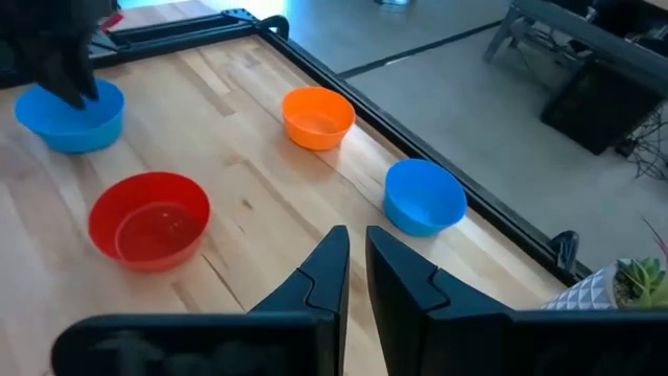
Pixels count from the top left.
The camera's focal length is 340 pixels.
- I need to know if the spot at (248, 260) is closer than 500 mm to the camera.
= Yes.
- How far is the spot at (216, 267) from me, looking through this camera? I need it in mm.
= 390
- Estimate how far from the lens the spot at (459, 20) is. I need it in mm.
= 3378
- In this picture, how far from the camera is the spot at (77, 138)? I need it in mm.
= 423
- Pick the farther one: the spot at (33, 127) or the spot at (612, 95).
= spot at (612, 95)
